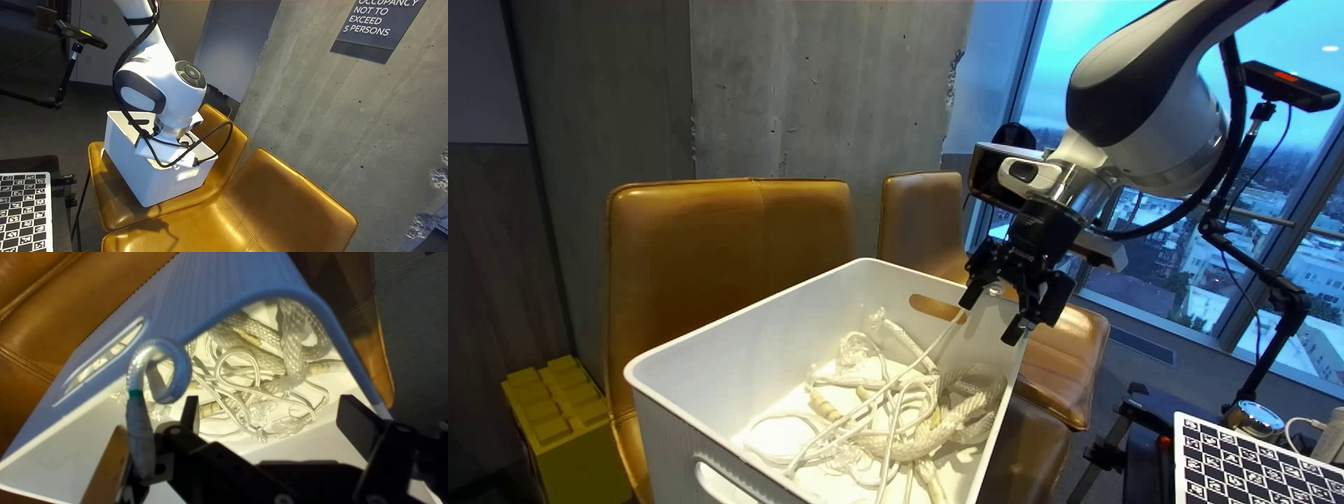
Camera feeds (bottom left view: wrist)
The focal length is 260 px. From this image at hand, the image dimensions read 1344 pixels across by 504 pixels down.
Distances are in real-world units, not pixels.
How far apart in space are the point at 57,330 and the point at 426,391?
210.3cm

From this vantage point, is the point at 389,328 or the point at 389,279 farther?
the point at 389,328

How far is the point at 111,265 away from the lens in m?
0.249

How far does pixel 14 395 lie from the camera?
0.322m

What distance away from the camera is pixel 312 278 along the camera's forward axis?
0.280 m

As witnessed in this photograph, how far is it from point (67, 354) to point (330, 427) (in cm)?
38.2

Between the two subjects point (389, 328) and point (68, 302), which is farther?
point (389, 328)

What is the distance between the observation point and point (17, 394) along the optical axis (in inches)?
12.70

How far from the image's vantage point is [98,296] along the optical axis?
27.0 centimetres

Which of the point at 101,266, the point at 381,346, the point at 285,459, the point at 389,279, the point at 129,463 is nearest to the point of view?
the point at 129,463

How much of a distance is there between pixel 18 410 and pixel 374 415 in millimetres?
393

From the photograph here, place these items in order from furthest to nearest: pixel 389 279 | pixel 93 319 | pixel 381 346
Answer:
pixel 389 279 > pixel 381 346 > pixel 93 319

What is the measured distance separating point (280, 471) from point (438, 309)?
5.156ft

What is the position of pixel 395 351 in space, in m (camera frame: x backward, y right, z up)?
(-1.431, 0.959, 0.148)

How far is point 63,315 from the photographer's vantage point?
28.1 cm

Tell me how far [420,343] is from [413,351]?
0.058 m

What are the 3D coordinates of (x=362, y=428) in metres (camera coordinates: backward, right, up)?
(-0.135, 0.073, -0.027)

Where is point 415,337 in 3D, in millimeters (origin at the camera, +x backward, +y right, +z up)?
(-1359, 1016, 214)

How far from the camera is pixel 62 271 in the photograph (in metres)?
0.251

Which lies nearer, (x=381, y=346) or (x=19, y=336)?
(x=19, y=336)

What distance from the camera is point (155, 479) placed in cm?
11.2

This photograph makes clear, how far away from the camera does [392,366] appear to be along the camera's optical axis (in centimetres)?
152.0

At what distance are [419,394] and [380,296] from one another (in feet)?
3.153
